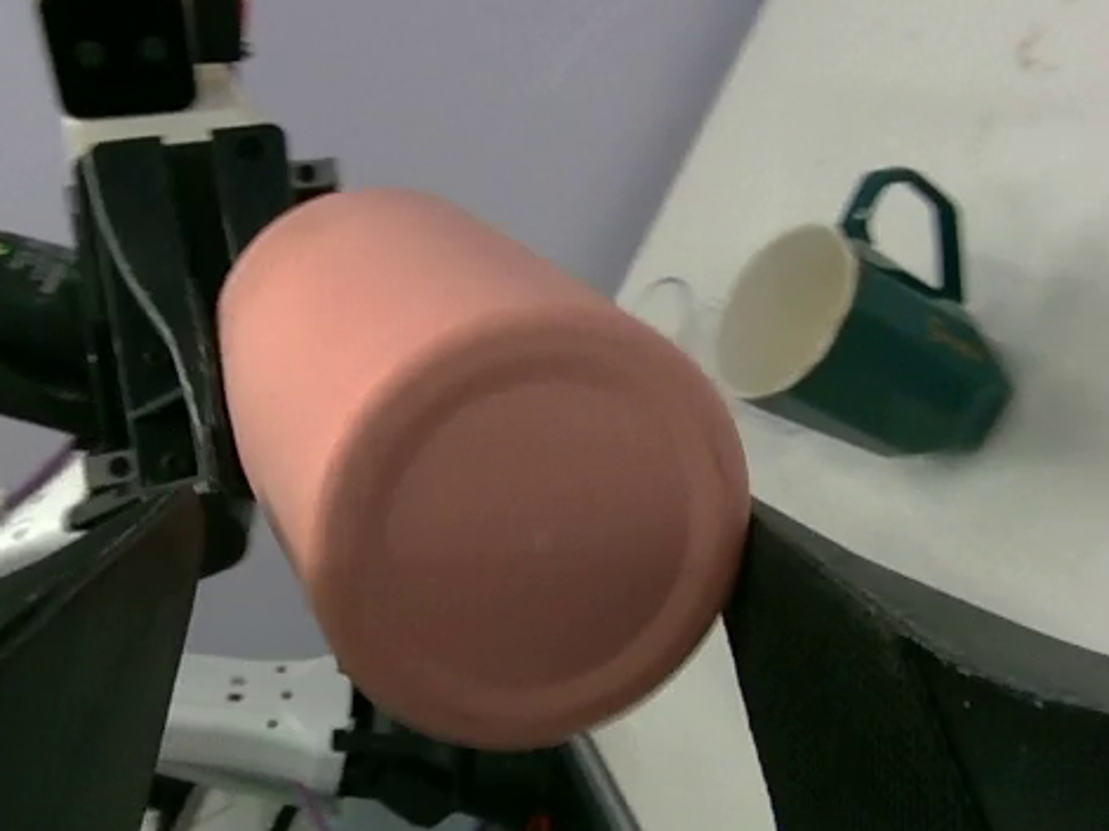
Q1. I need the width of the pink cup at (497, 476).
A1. 5.6 cm

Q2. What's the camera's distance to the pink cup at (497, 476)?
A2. 11.4 cm

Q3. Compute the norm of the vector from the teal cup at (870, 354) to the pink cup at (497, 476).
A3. 29.8 cm

